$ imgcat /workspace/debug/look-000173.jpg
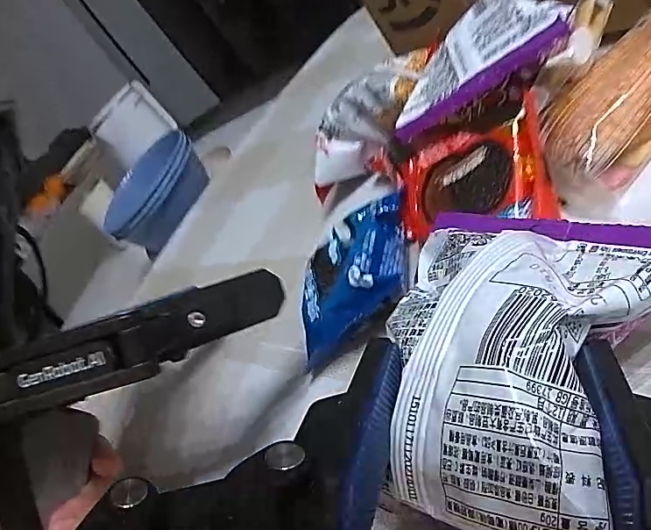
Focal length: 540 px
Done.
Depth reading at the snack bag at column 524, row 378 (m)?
0.091
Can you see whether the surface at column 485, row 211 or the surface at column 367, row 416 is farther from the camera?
surface at column 485, row 211
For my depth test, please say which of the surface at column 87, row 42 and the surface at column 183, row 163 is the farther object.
surface at column 87, row 42
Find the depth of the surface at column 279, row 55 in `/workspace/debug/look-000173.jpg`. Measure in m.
2.488
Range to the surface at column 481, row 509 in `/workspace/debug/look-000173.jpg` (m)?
0.087
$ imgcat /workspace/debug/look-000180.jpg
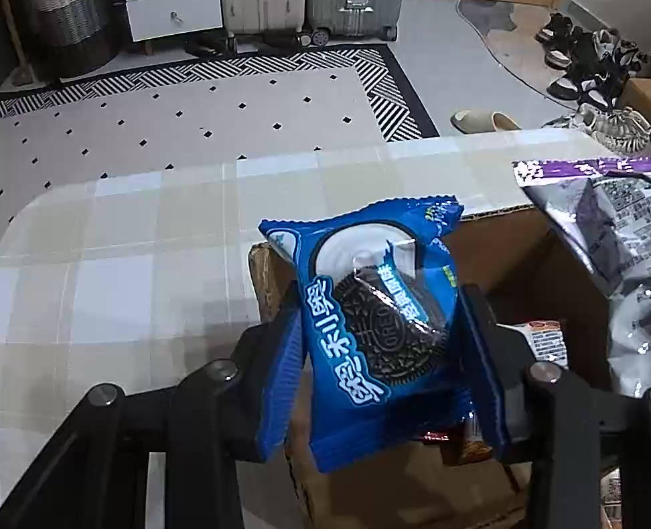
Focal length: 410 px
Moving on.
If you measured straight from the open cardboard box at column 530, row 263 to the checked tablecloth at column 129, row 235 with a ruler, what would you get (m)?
0.325
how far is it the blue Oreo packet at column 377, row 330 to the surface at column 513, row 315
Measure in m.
0.212
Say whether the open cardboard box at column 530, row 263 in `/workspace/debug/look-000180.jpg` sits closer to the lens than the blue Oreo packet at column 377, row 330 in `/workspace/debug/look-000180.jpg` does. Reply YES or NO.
NO
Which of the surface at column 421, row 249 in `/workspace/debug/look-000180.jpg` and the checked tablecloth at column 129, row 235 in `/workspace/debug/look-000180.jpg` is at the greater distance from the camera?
checked tablecloth at column 129, row 235 in `/workspace/debug/look-000180.jpg`
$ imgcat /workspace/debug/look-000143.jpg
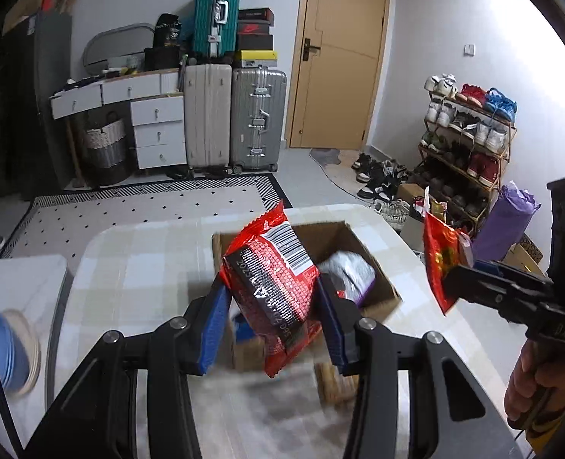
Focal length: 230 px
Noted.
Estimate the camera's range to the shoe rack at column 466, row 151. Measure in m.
1.169
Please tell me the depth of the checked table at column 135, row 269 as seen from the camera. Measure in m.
0.348
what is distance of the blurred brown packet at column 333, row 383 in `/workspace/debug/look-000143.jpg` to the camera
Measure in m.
0.242
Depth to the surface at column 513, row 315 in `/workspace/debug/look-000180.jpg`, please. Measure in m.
0.284
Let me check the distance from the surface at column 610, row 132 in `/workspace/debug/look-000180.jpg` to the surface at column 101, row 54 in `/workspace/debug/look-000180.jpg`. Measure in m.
1.797
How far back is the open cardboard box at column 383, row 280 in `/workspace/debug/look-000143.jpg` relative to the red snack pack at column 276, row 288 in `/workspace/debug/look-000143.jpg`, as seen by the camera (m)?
0.172
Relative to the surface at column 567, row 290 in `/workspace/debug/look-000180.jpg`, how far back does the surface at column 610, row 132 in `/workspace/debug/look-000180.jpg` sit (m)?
0.776
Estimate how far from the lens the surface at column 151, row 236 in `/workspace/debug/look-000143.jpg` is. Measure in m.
0.413
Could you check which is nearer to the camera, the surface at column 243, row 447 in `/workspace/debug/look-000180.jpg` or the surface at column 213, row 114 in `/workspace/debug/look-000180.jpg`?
surface at column 243, row 447 in `/workspace/debug/look-000180.jpg`
